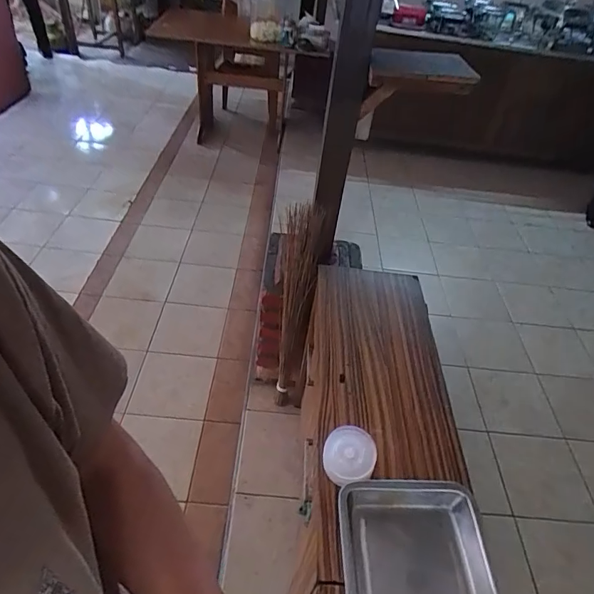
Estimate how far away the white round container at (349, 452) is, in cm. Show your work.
Edge pixels: (344, 425), (344, 486)
Real size ~ 11.2 cm
Apparent size = 486 - 425 = 61 px
Focal length ~ 440 px
Depth = focal length * real size / apparent size = 440 * 11.2 / 61 = 80.8 cm
